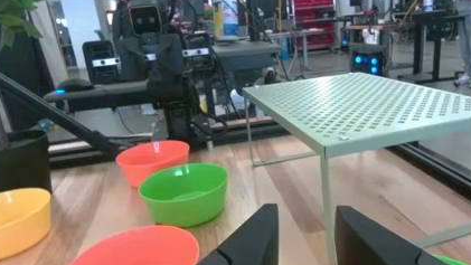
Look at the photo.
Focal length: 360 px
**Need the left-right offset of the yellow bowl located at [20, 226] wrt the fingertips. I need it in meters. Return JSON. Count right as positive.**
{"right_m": -0.305}

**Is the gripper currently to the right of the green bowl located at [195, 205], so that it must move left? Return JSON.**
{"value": true}

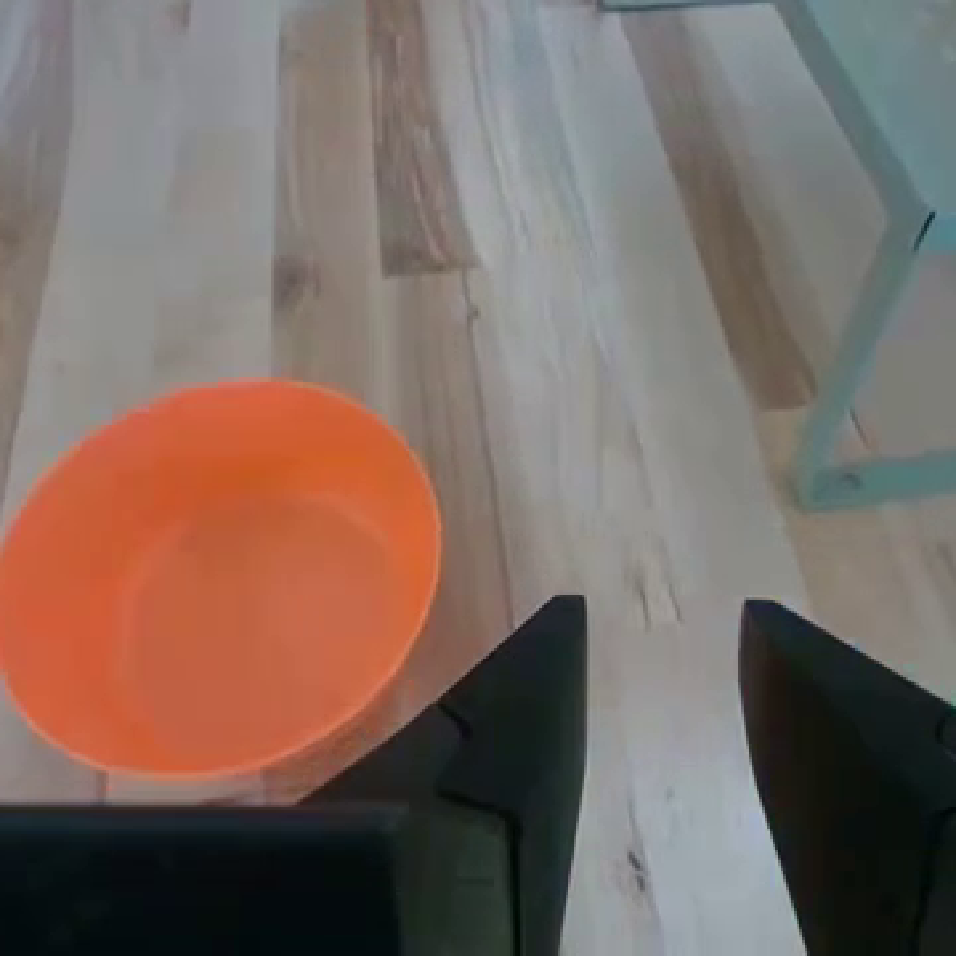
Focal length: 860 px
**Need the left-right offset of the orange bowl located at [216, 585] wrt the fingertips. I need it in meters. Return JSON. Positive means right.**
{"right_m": -0.127}

